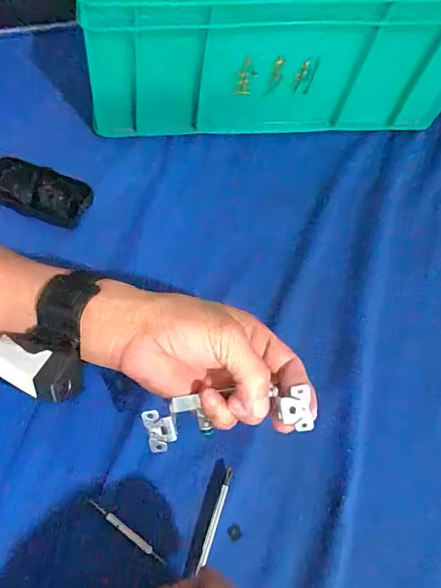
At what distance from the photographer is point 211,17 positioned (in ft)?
1.325

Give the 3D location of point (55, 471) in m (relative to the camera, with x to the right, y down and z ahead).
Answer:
(-0.142, 0.153, 0.338)

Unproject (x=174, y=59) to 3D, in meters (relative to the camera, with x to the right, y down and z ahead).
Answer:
(-0.050, -0.227, 0.438)

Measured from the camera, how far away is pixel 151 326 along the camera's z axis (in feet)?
0.913

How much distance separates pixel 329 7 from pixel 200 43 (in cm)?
11.4

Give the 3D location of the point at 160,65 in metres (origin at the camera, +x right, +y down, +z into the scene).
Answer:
(-0.065, -0.224, 0.443)

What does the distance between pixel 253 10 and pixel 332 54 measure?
104 mm

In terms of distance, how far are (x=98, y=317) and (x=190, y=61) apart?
294mm

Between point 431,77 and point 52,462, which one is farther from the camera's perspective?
point 431,77

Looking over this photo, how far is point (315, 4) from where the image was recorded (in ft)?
1.367

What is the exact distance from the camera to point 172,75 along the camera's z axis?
45.5 cm

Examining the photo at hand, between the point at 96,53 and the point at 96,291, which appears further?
the point at 96,53

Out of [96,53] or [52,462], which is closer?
[52,462]

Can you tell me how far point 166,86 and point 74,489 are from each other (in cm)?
40.6

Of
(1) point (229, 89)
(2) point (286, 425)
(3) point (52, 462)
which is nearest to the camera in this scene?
(2) point (286, 425)

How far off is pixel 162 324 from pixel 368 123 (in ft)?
1.313

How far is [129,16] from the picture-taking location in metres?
0.392

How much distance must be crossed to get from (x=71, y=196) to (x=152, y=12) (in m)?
0.177

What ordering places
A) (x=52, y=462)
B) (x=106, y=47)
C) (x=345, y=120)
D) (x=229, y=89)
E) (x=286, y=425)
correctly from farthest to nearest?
1. (x=345, y=120)
2. (x=229, y=89)
3. (x=106, y=47)
4. (x=52, y=462)
5. (x=286, y=425)

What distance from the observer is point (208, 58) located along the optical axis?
17.46 inches

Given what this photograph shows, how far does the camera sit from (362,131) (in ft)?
1.820

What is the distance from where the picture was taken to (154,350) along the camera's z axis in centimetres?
28.1

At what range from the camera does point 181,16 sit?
1.308ft
